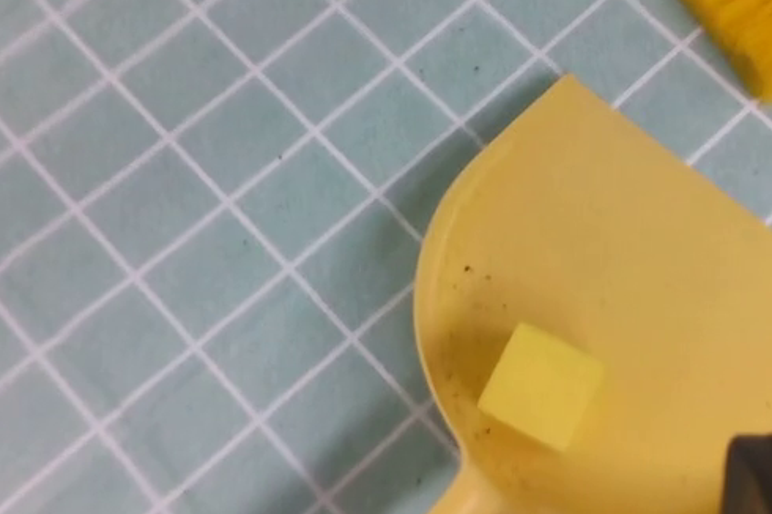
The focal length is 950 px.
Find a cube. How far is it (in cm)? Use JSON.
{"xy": [541, 388], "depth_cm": 36.4}
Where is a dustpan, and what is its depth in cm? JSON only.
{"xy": [675, 273], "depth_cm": 39.3}
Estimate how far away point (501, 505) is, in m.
0.35
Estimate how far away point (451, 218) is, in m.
0.40
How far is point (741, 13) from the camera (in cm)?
41.4
